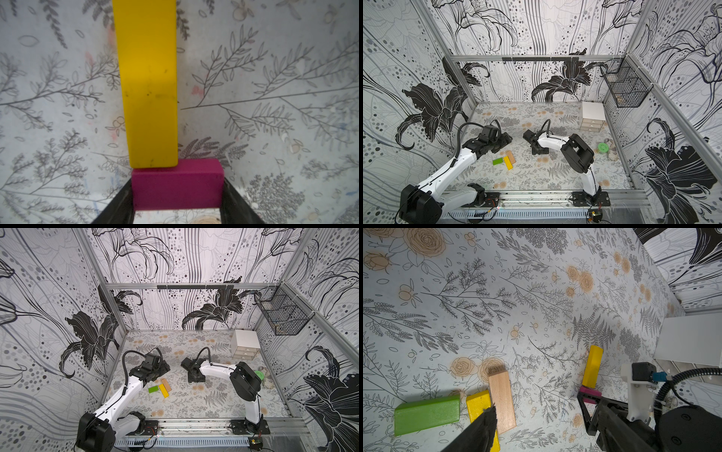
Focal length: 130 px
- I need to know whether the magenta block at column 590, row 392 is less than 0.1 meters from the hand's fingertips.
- Nope
